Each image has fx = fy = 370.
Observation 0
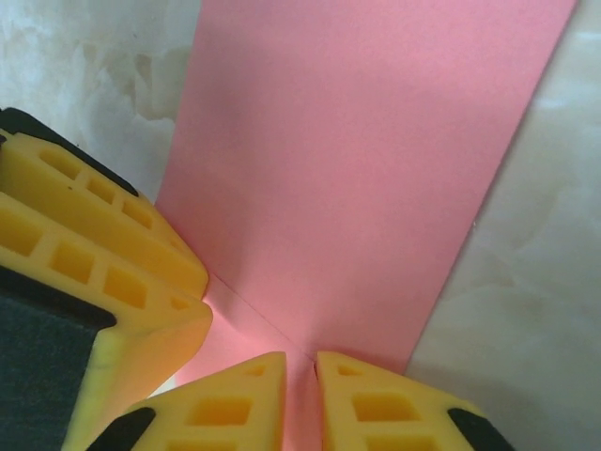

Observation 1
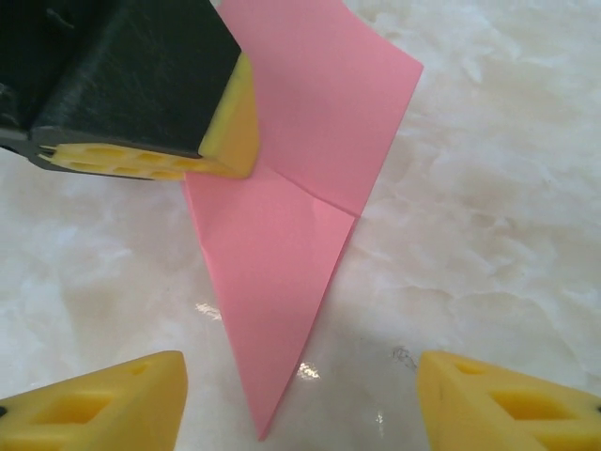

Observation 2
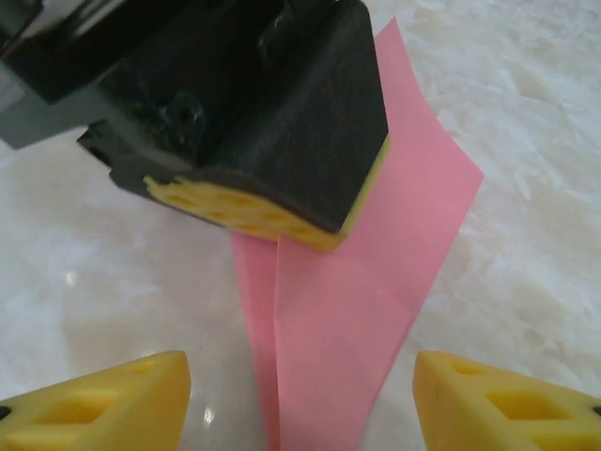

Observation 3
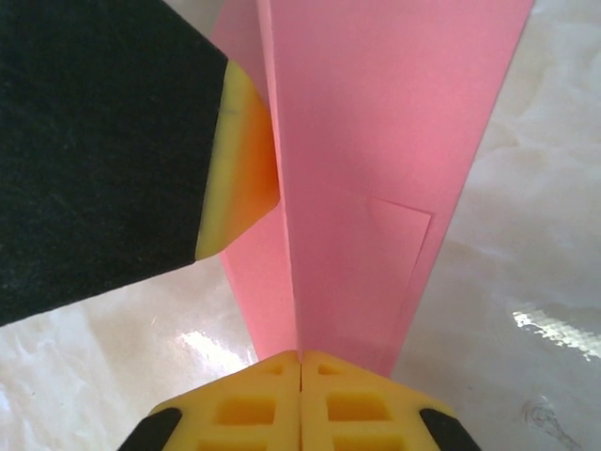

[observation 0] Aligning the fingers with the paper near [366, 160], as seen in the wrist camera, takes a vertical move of 49 millimeters up.
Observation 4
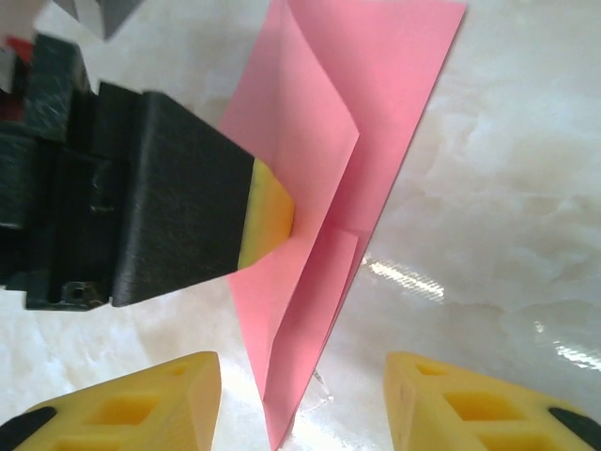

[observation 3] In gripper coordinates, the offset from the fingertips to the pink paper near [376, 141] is 20 millimeters right, 50 millimeters up and 35 millimeters forward.
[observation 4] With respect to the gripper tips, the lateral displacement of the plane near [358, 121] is 24 millimeters right.
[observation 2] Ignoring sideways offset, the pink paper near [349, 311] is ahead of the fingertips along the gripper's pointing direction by 51 millimeters.
